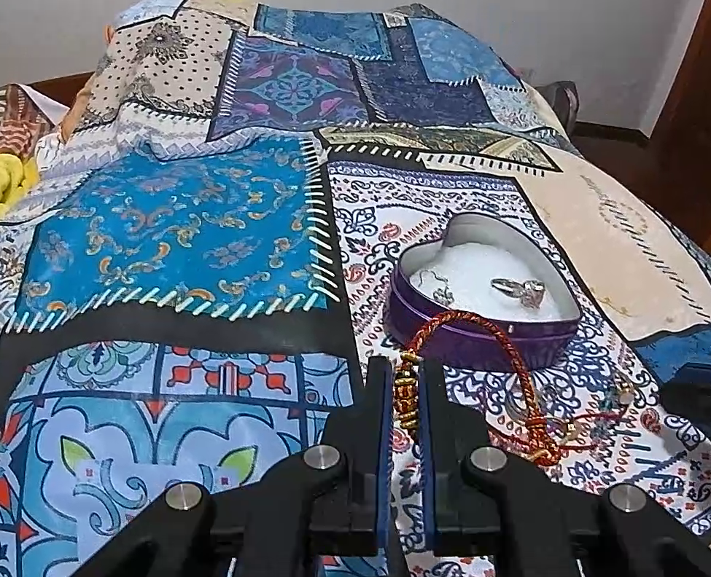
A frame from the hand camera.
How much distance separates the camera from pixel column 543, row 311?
22.3 centimeters.
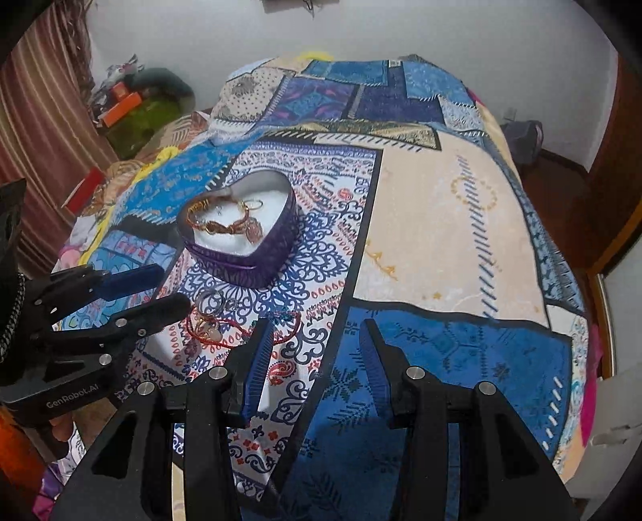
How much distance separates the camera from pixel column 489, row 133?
39.4 centimeters.
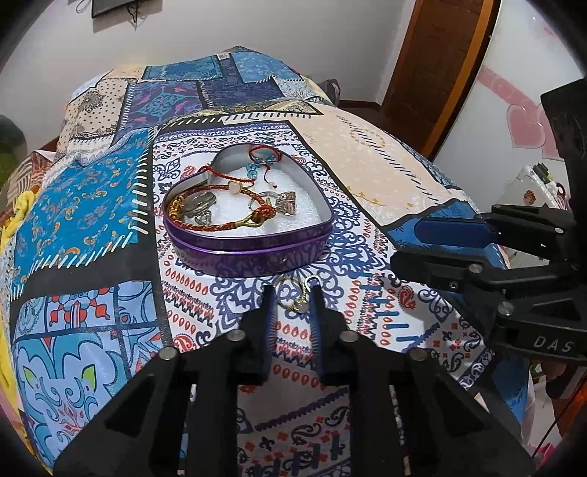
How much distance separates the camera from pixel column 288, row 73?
57.8 centimeters.
